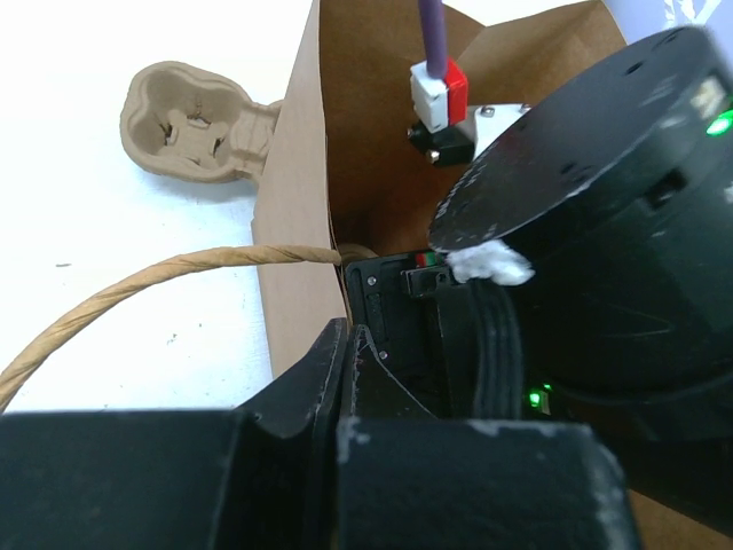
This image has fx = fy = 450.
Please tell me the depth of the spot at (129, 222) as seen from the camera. Its depth is about 42 centimetres.
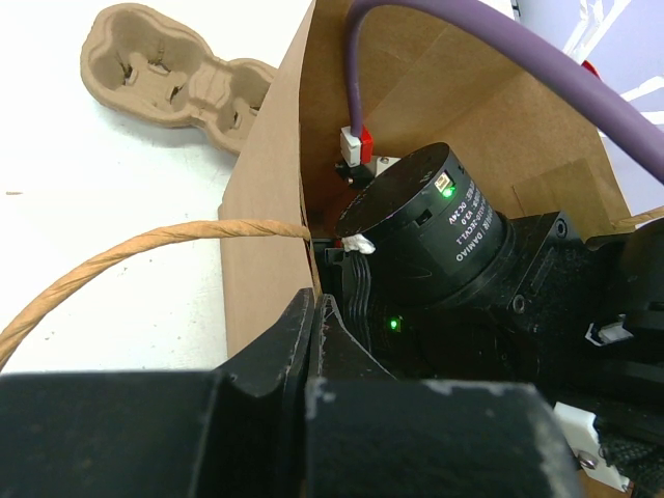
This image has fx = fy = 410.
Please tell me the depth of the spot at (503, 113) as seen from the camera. Its depth is about 25 centimetres.
